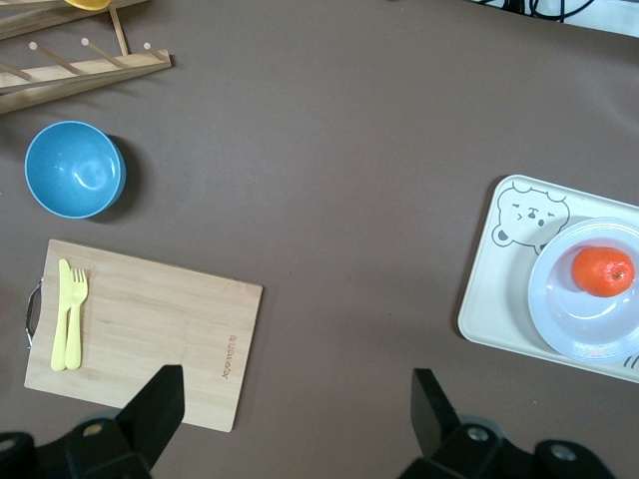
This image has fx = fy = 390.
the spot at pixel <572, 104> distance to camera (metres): 0.59
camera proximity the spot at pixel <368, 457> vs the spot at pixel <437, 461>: spot at pixel <437, 461>
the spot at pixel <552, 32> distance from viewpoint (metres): 0.58
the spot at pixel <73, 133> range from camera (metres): 0.55
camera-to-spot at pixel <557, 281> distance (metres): 0.60
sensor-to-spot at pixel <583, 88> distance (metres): 0.59
